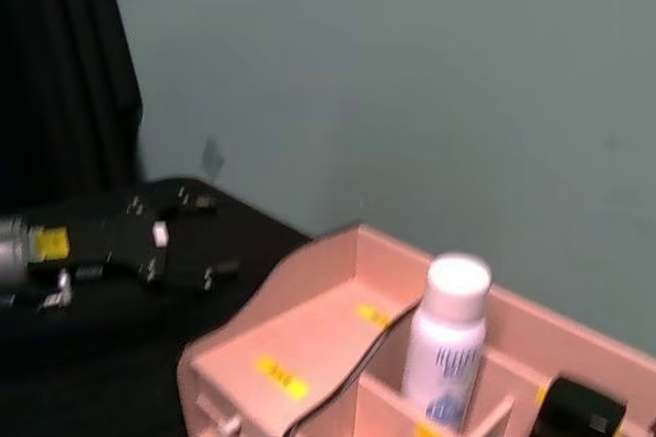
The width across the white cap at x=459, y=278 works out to 0.032 m.
